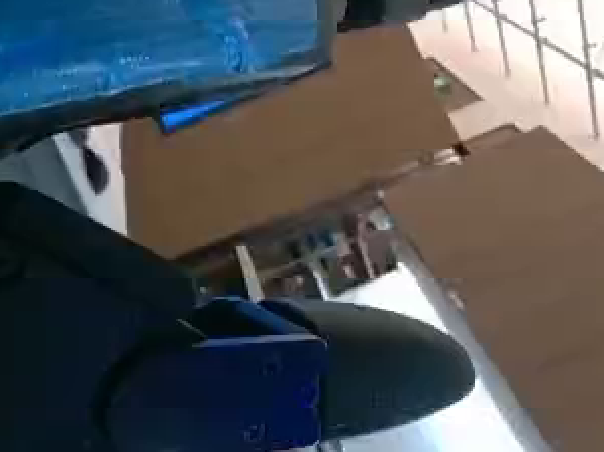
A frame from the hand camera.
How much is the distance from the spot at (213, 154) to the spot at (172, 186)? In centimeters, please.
27.4 cm

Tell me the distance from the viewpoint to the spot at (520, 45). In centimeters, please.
471.2 cm

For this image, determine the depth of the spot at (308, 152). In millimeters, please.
4074 mm

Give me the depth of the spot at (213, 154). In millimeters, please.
4190 mm

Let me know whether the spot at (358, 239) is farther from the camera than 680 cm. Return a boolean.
False

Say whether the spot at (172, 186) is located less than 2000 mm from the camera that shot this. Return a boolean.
False

